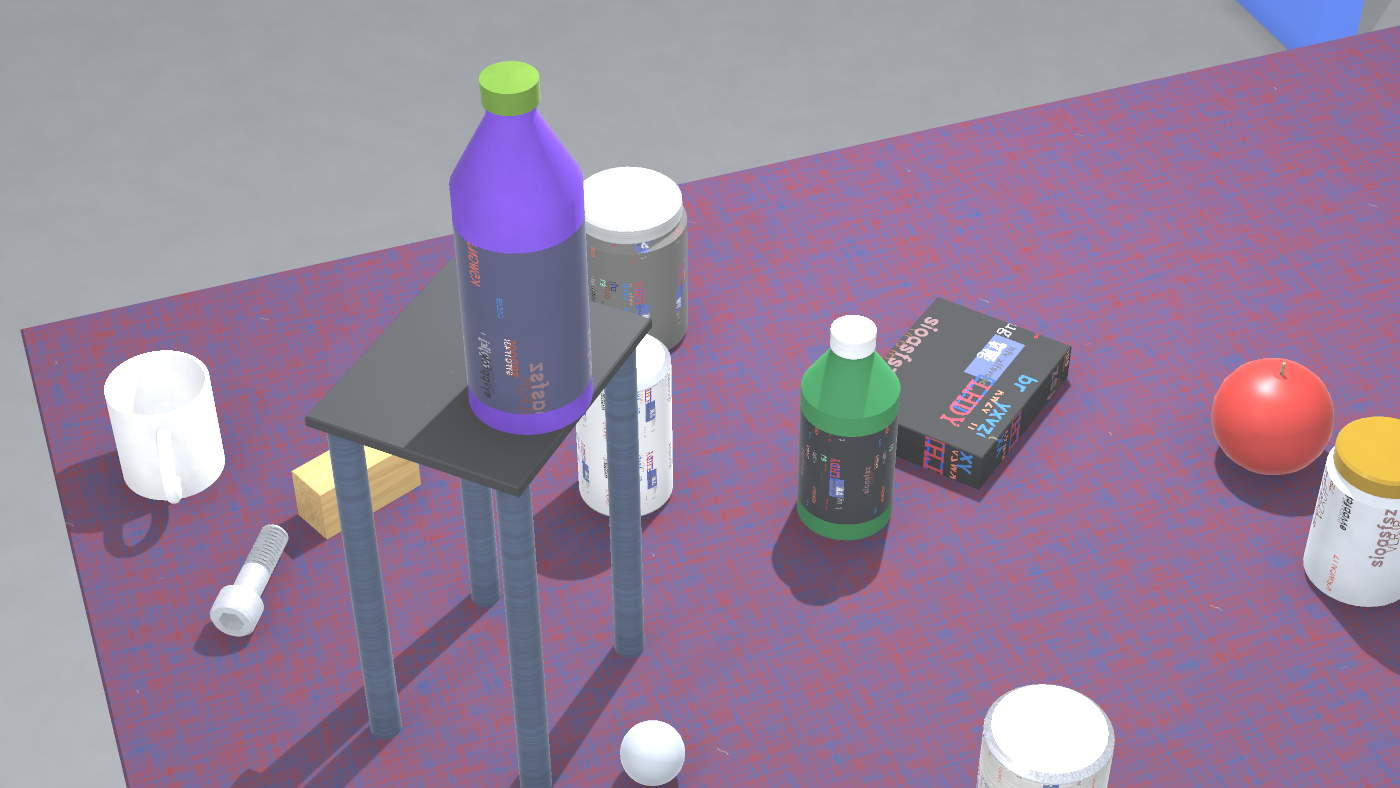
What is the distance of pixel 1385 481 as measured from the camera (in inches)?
56.42

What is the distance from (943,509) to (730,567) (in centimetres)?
15.9

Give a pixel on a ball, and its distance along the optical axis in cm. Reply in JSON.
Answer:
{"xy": [652, 753], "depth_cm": 136.9}

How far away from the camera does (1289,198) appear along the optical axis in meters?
1.857

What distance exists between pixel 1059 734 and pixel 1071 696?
0.099ft

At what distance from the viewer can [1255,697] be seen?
1.447 metres

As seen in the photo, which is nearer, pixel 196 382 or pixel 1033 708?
pixel 1033 708

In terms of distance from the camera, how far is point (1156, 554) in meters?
1.545

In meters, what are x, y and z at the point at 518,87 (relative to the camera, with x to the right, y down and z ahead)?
(-0.090, -0.151, 1.120)

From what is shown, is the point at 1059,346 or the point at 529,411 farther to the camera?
the point at 1059,346

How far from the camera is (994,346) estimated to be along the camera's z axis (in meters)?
1.665

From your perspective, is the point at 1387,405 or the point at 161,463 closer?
the point at 161,463

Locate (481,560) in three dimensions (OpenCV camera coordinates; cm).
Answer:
(-14.3, 10.9, 148.2)

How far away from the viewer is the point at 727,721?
4.704 feet

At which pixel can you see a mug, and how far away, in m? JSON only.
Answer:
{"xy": [168, 440], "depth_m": 1.536}

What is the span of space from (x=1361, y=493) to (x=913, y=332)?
14.46 inches

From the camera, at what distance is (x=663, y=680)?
4.791 feet

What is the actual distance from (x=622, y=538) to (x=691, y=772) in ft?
0.495

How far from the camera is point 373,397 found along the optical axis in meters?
1.261
